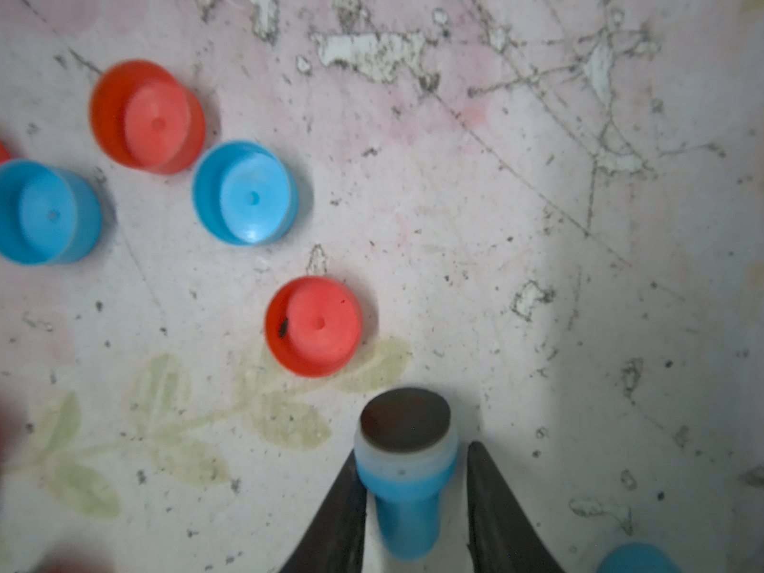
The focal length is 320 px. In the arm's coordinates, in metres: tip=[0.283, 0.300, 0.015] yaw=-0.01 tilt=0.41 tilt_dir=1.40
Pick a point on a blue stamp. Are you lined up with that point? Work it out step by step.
Blue stamp: at (408, 475)
Spot straight below the gripper: (416, 462)
Gap right in the image ≈ -0.003 m
Gap up in the image ≈ 0.009 m (measured in the arm's xy plane; from this camera angle, the point appears below the landing spot)
Image right, in the arm's axes = (cos(yaw), sin(yaw)) = (cos(-0.01), sin(-0.01)) = (1.000, -0.010)
Image up, in the arm's axes = (-sin(yaw), cos(yaw)) = (0.010, 1.000)
Move = gap right * image right + gap up * image up = -0.003 * (1.000, -0.010) + 0.009 * (0.010, 1.000) = (-0.003, 0.009) m
Goal = tip + move = (0.283, 0.300) + (-0.003, 0.009) = (0.280, 0.309) m
Distance to move = sqrt((-0.003)^2 + 0.009^2) = 0.009 m
Lined up (within 0.02 m)? 0.009 < 0.02, so yes
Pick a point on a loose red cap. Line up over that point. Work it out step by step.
Loose red cap: at (314, 325)
Spot straight below the gripper: (416, 462)
Gap right in the image ≈ -0.029 m
Gap up in the image ≈ 0.038 m
Image right, in the arm's axes = (cos(yaw), sin(yaw)) = (cos(-0.01), sin(-0.01)) = (1.000, -0.010)
Image up, in the arm's axes = (-sin(yaw), cos(yaw)) = (0.010, 1.000)
Move = gap right * image right + gap up * image up = -0.029 * (1.000, -0.010) + 0.038 * (0.010, 1.000) = (-0.029, 0.038) m
Goal = tip + move = (0.283, 0.300) + (-0.029, 0.038) = (0.254, 0.338) m
Distance to move = sqrt((-0.029)^2 + 0.038^2) = 0.048 m
Lined up before the move (within 0.02 m)? 0.048 >= 0.02, so no
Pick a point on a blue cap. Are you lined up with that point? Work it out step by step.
Blue cap: at (246, 192)
Spot straight below the gripper: (416, 462)
Gap right in the image ≈ -0.049 m
Gap up in the image ≈ 0.074 m
Image right, in the arm's axes = (cos(yaw), sin(yaw)) = (cos(-0.01), sin(-0.01)) = (1.000, -0.010)
Image up, in the arm's axes = (-sin(yaw), cos(yaw)) = (0.010, 1.000)
Move = gap right * image right + gap up * image up = -0.049 * (1.000, -0.010) + 0.074 * (0.010, 1.000) = (-0.048, 0.074) m
Goal = tip + move = (0.283, 0.300) + (-0.048, 0.074) = (0.235, 0.374) m
Distance to move = sqrt((-0.048)^2 + 0.074^2) = 0.088 m
Lined up (within 0.02 m)? 0.088 >= 0.02, so no
